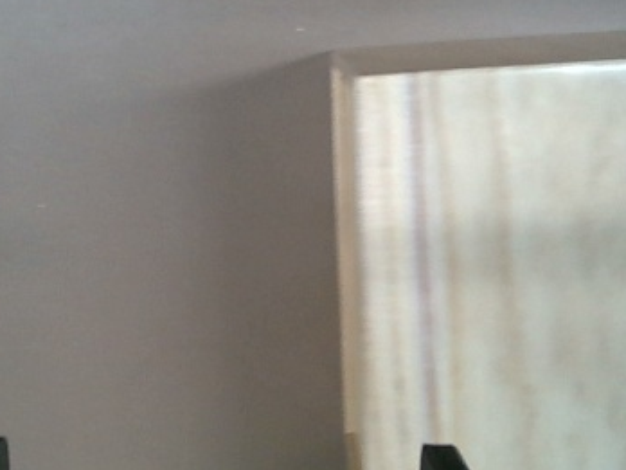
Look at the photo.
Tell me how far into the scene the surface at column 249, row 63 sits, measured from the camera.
0.543 meters
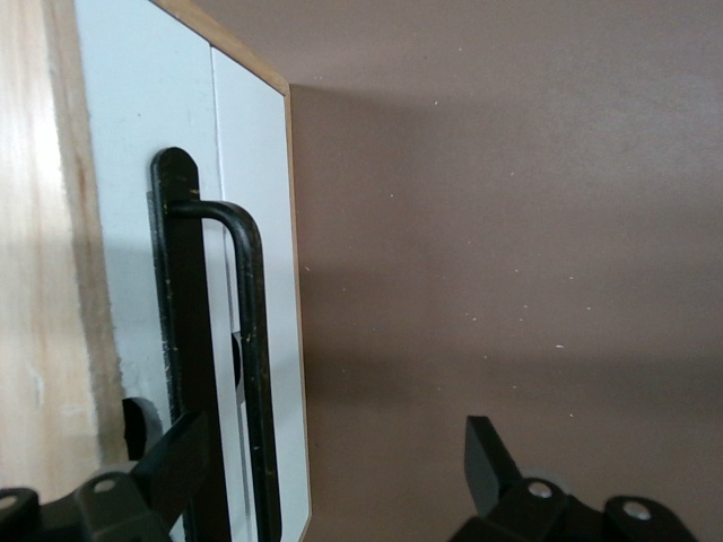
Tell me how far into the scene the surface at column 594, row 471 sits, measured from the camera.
0.322 meters
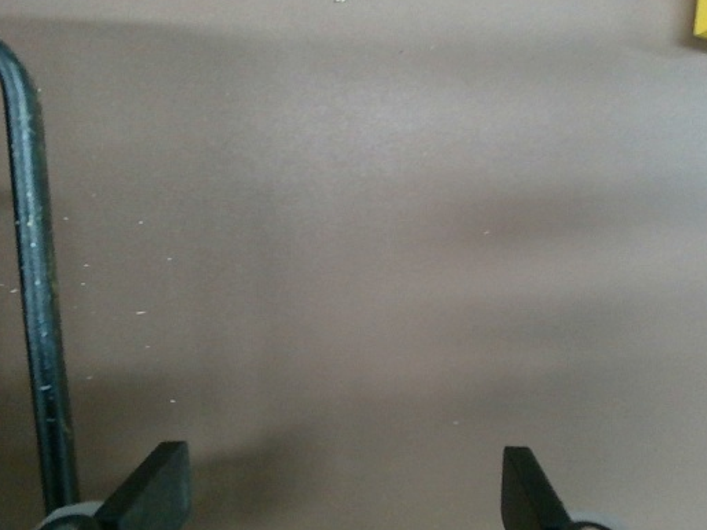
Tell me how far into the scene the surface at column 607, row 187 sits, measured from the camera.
0.371 meters
